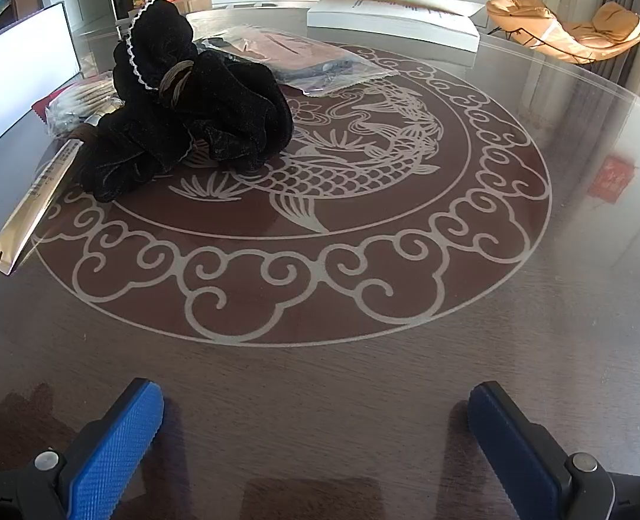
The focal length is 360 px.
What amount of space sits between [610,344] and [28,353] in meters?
0.26

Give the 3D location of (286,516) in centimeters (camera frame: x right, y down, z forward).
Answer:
(-1.0, 7.6, 8.8)

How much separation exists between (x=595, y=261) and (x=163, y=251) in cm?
21.7

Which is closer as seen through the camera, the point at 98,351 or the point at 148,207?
the point at 98,351

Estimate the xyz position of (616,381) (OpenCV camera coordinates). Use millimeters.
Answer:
(129, 50, 112)

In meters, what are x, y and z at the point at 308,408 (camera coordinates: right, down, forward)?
(-0.004, 0.048, 0.111)

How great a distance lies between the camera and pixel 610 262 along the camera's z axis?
0.15m

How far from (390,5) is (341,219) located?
398mm

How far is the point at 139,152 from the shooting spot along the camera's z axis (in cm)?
16.0

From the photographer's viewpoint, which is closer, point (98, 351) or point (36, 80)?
point (98, 351)

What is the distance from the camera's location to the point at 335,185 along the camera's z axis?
18.0 centimetres

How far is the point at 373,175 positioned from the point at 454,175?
4.7 centimetres

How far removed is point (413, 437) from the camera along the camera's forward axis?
105 millimetres

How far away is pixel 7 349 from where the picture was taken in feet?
0.38

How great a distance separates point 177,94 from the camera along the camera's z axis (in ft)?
0.50

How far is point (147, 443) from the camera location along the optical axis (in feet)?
0.30

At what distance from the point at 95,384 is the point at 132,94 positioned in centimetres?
13.8

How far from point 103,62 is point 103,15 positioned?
4.43 metres

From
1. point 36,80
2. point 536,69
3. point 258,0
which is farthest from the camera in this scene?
point 258,0

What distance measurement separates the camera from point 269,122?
16.9 cm

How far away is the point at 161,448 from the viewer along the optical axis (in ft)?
0.33

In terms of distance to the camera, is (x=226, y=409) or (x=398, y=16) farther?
(x=398, y=16)

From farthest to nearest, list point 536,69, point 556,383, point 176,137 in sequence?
1. point 536,69
2. point 176,137
3. point 556,383
